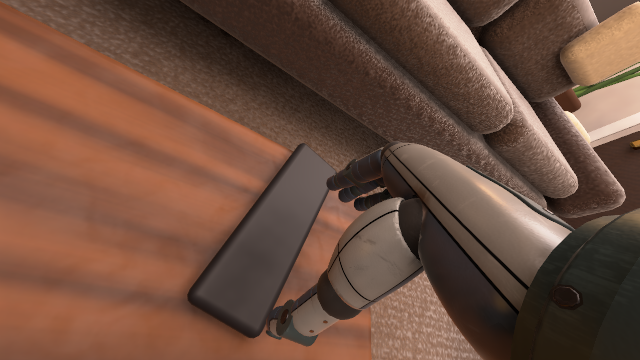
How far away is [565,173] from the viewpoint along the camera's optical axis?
3.906ft

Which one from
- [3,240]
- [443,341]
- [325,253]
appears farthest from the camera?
[443,341]

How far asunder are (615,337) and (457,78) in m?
0.970

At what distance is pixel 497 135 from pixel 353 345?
116.7 centimetres

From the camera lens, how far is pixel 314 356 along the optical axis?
0.724ft

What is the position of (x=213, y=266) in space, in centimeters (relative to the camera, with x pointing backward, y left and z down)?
(-18.9, 8.8, 7.1)

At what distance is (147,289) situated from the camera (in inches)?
6.78

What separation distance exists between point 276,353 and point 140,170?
20.2 cm

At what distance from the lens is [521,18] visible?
47.96 inches

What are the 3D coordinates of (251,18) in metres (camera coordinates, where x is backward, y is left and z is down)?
(-0.681, 0.204, -0.480)

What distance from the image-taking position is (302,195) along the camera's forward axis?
27.2 cm

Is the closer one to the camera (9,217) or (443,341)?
(9,217)

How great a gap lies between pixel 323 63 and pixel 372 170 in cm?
73.8

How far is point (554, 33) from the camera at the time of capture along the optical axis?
1234 mm

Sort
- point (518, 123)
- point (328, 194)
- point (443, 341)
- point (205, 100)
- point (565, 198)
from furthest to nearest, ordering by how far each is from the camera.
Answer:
point (565, 198)
point (443, 341)
point (518, 123)
point (205, 100)
point (328, 194)

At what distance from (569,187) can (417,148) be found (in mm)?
1737

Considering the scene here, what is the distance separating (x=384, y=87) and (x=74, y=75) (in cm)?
80.3

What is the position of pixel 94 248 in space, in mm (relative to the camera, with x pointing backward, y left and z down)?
(-165, 163, 49)

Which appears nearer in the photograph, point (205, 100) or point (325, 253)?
point (325, 253)

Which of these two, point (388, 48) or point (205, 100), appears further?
point (205, 100)

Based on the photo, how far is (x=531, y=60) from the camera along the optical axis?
1.356m

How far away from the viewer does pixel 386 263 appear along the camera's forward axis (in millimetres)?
79

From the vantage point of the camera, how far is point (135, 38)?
2.739 feet
